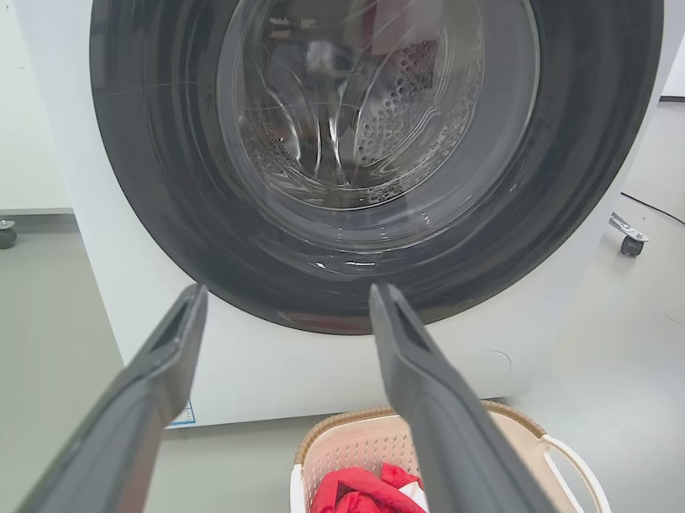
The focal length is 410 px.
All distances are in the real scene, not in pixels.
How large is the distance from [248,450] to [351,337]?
22.7 centimetres

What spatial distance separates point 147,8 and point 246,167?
150mm

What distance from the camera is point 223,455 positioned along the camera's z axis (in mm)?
529

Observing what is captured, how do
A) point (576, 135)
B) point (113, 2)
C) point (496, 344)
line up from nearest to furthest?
1. point (113, 2)
2. point (576, 135)
3. point (496, 344)

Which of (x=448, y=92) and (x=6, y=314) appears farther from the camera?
(x=6, y=314)

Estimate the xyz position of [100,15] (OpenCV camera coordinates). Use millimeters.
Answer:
(-168, -170, 272)

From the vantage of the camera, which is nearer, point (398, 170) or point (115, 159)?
point (115, 159)

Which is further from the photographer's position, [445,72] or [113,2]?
[445,72]

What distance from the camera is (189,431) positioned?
54.7 centimetres

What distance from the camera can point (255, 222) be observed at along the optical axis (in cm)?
39.7

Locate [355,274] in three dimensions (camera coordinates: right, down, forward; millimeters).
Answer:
(12, 20, 430)

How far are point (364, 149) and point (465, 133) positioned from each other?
0.10 metres

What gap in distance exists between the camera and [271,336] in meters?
0.47

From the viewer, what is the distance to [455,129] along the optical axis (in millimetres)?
440

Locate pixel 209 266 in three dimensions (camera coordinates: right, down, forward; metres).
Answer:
(-0.127, 0.010, 0.383)

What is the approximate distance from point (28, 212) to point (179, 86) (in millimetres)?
814

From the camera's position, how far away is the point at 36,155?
0.80m

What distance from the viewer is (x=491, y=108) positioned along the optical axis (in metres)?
0.42

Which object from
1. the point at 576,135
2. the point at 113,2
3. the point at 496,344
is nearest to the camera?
the point at 113,2

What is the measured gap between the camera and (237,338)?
1.528 ft

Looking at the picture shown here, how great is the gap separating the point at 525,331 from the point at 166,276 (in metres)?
0.45

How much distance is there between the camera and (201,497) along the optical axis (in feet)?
1.55

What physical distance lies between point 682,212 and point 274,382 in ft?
4.92
